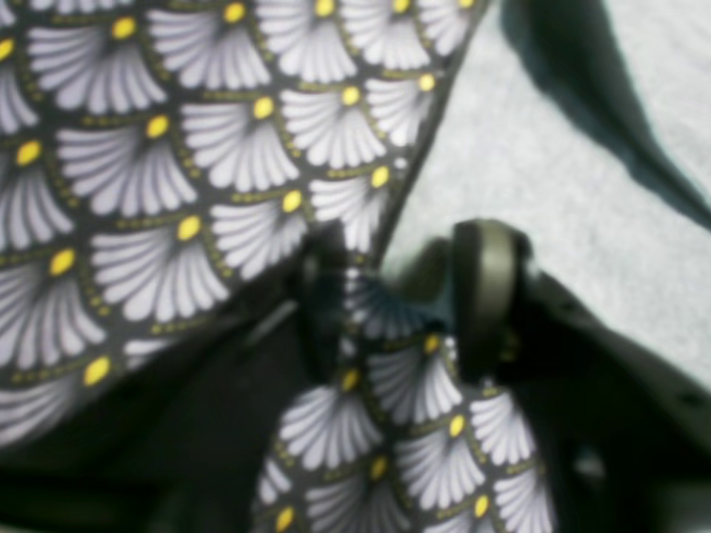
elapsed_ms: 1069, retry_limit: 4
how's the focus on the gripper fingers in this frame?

The fingers are dark and very blurry, well out of focus.

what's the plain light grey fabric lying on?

It's lying on a dark fabric with a repeating white fan pattern and yellow dots.

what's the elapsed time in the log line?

The elapsed time is 1069 ms.

Tell me whether the spot at pixel column 689, row 440 is closer to the camera than the spot at column 588, row 222. Reply YES or NO.

YES

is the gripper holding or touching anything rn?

Looks like it's at the corner of the pale grey cloth, can't tell if it's gripped

